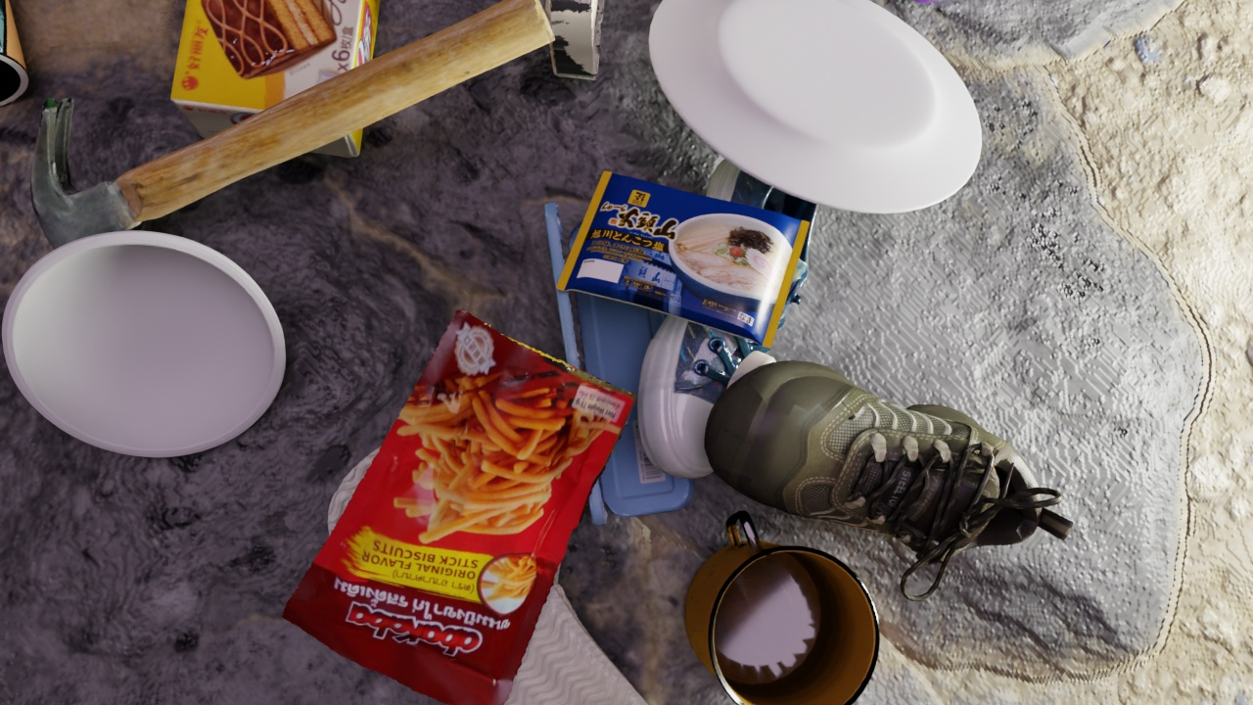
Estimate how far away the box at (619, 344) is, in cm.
58.6
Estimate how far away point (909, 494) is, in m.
0.470
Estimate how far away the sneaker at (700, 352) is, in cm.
58.5
